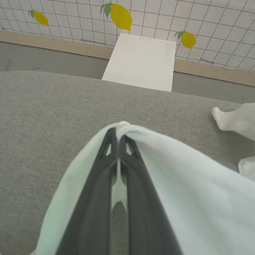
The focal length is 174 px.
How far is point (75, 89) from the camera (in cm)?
24.7
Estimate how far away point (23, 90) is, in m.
0.25
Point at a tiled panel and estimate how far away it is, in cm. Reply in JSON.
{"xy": [222, 31], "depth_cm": 57.2}
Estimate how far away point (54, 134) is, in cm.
20.3
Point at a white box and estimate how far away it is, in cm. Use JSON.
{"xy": [141, 62], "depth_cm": 58.7}
